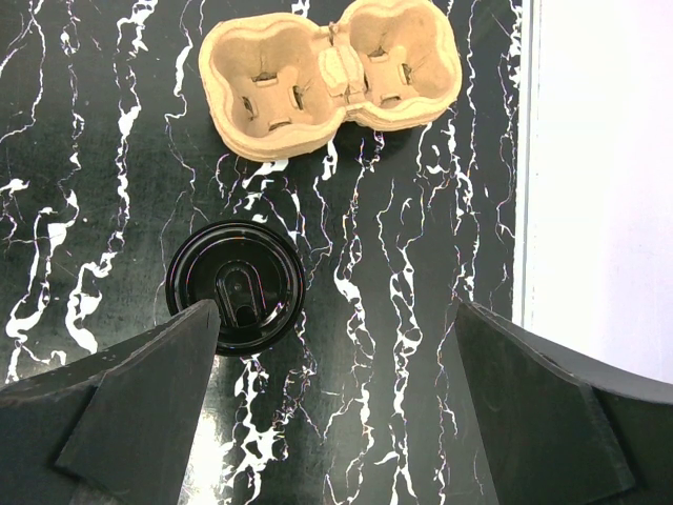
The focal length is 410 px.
i need the depth for the white wall located at (599,158)
(Unit: centimeters) Return JSON.
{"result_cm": 45.6}
i need the depth for the lid located at (238,283)
(Unit: centimeters) Return JSON.
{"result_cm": 28.3}
i need the depth for the brown pulp cup carrier located at (331,74)
(Unit: centimeters) Return JSON.
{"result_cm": 32.5}
